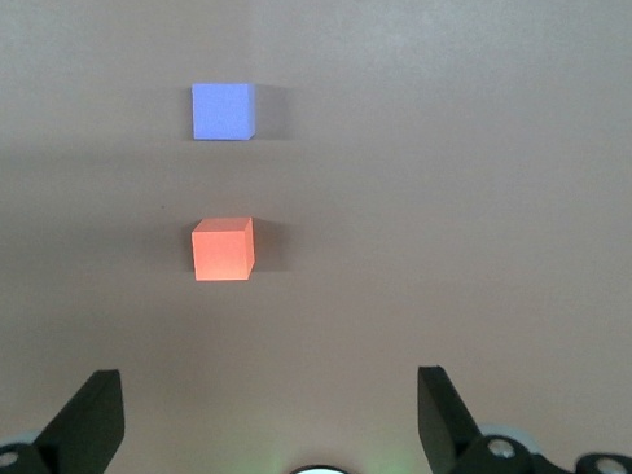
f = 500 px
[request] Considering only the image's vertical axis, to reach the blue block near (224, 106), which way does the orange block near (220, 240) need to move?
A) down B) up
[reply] B)
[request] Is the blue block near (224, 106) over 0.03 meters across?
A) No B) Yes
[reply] B)
